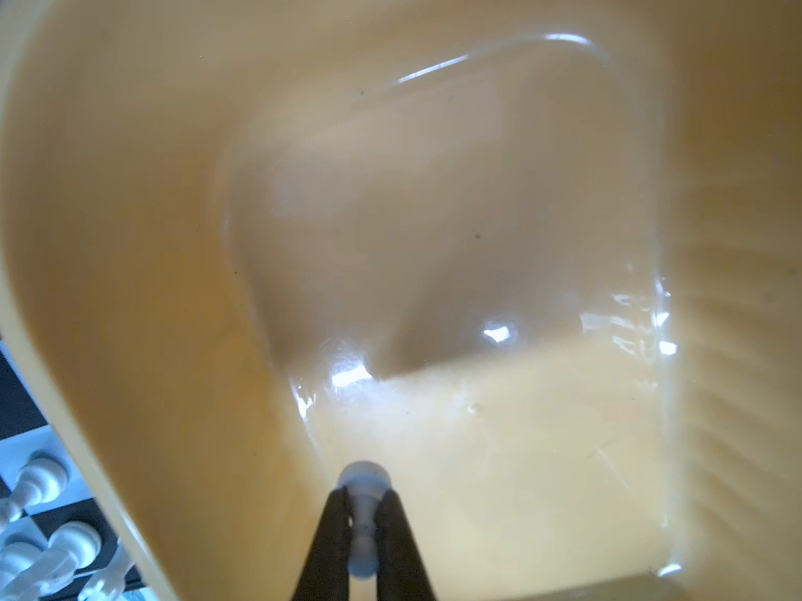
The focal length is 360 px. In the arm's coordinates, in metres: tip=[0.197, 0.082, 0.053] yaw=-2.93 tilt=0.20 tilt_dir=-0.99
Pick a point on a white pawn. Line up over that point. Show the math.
White pawn: at (362, 476)
Going straight down, the gripper lands at: (371, 418)
Offset right in the image ≈ 0.000 m
Offset up in the image ≈ 0.008 m (measured parallel to the ground, though from here the point appears below the landing spot)
Image right, in the arm's axes = (cos(yaw), sin(yaw)) = (cos(-2.93), sin(-2.93)) = (-0.978, -0.210)
Image up, in the arm's axes = (-sin(yaw), cos(yaw)) = (0.210, -0.978)
Move = offset right · image right + offset up · image up = 0.000 · (-0.978, -0.210) + 0.008 · (0.210, -0.978) = (0.002, -0.008) m
Target = tip + move = (0.197, 0.082) + (0.002, -0.008) = (0.199, 0.074) m
Distance to move = √(0.002² + (-0.008)²) = 0.008 m
Lined up to begin with (within 0.02 m)? 0.008 < 0.02, so yes
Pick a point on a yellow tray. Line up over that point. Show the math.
Yellow tray: at (425, 219)
Going straight down, the gripper lands at: (371, 418)
Offset right in the image ≈ 0.017 m
Offset up in the image ≈ 0.069 m
Image right, in the arm's axes = (cos(yaw), sin(yaw)) = (cos(-2.93), sin(-2.93)) = (-0.978, -0.210)
Image up, in the arm's axes = (-sin(yaw), cos(yaw)) = (0.210, -0.978)
Move = offset right · image right + offset up · image up = 0.017 · (-0.978, -0.210) + 0.069 · (0.210, -0.978) = (-0.002, -0.071) m
Target = tip + move = (0.197, 0.082) + (-0.002, -0.071) = (0.195, 0.011) m
Distance to move = √((-0.002)² + (-0.071)²) = 0.071 m
Lined up to begin with (within 0.02 m)? 0.071 ≥ 0.02, so no
